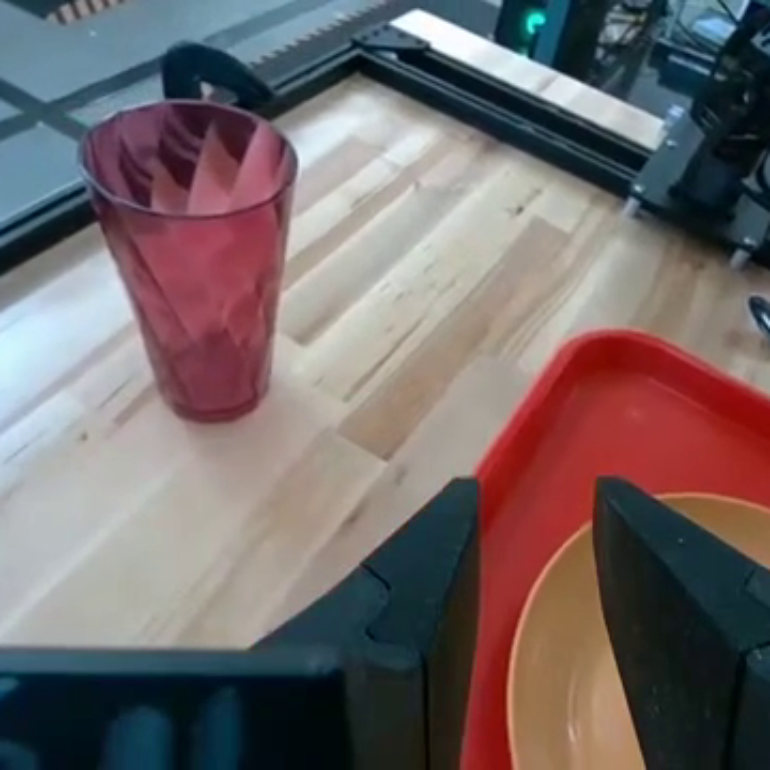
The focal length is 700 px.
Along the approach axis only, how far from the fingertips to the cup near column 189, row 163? 10.3 inches
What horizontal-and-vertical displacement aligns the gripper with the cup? 6.2 inches to the left, 1.8 inches up
